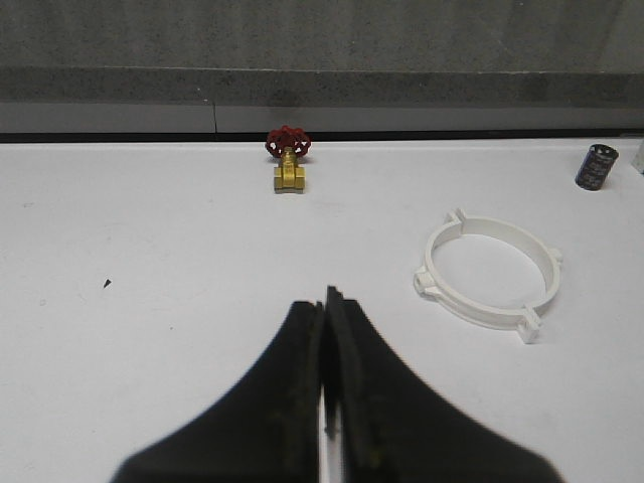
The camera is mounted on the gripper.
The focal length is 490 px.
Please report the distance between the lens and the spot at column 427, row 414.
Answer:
2.8 inches
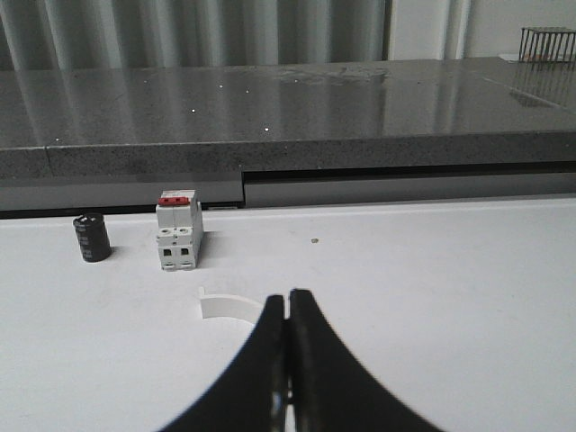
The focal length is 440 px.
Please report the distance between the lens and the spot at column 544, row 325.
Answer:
15.1 inches
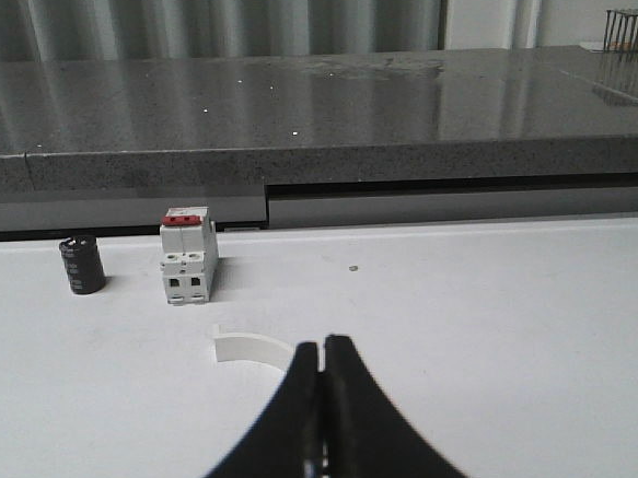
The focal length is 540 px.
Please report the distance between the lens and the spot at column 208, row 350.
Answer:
16.2 inches
